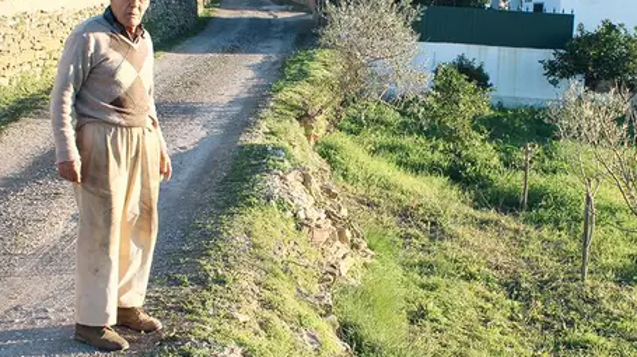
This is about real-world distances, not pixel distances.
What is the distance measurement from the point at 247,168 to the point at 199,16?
2239 centimetres

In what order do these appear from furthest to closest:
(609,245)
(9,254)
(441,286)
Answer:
(609,245), (441,286), (9,254)

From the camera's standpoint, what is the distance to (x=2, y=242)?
23.9 feet

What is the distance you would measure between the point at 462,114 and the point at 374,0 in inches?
101

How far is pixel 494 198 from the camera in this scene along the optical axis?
14.4 m

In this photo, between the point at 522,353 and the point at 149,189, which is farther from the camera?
the point at 522,353

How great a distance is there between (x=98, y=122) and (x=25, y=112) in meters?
8.18

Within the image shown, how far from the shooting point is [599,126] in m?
12.0

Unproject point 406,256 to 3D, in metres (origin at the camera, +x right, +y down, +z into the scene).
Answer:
(0.93, 0.83, 11.21)

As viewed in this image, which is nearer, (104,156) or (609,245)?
(104,156)

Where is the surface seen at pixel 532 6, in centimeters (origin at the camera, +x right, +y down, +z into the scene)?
(532, -429, 2632)

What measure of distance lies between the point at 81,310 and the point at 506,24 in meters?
18.3

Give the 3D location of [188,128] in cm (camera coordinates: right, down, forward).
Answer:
(-158, -61, 1262)

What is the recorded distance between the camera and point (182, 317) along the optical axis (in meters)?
5.80

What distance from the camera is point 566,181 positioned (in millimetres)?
15157

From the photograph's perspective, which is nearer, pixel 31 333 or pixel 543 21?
pixel 31 333

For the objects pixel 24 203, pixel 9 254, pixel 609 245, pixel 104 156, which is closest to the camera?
pixel 104 156

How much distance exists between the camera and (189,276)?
21.7 ft

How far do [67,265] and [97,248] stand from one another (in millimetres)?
1934

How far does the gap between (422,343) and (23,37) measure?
7.88 metres

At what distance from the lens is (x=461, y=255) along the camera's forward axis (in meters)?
11.6

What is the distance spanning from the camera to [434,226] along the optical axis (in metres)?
12.5

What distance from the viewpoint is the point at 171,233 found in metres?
7.79
